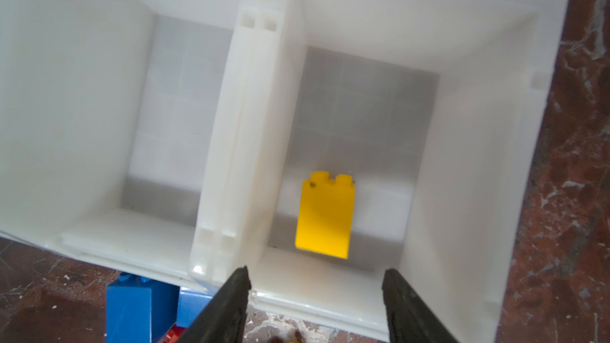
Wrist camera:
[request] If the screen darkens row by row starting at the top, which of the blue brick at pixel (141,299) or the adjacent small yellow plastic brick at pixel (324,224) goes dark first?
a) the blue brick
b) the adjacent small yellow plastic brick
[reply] b) the adjacent small yellow plastic brick
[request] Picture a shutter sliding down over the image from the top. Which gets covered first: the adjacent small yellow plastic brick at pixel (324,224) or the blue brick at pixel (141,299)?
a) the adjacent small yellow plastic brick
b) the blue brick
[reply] a) the adjacent small yellow plastic brick
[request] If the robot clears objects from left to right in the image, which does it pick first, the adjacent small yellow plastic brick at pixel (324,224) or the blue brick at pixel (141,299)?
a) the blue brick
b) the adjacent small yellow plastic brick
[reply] a) the blue brick
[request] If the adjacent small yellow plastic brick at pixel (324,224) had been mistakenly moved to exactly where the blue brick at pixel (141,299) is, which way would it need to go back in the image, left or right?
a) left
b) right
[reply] b) right
